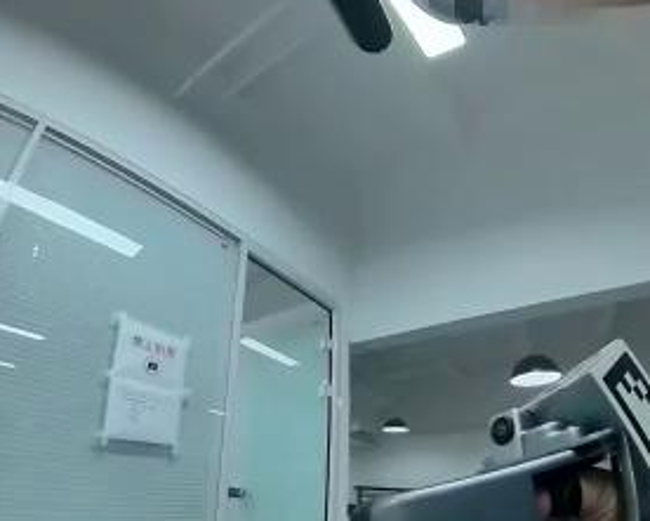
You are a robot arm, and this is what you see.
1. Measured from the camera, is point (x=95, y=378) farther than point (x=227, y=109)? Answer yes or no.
No.
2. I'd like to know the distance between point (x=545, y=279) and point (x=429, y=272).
Point (x=545, y=279) and point (x=429, y=272) sit about 2.4 feet from each other.
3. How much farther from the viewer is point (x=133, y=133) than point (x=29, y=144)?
Measured from the camera, point (x=133, y=133) sits behind point (x=29, y=144) by 1.5 feet.
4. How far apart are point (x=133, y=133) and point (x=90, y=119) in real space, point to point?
Point (x=90, y=119) lies at a distance from point (x=133, y=133) of about 0.7 feet.
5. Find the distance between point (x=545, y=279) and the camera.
In this image, the depth of point (x=545, y=279) is roughly 6.7 feet.
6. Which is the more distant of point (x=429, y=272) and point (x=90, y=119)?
Comparing point (x=429, y=272) with point (x=90, y=119), the object at greater depth is point (x=429, y=272).
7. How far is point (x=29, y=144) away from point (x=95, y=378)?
The vector from point (x=29, y=144) to point (x=95, y=378) has a length of 3.0 feet.
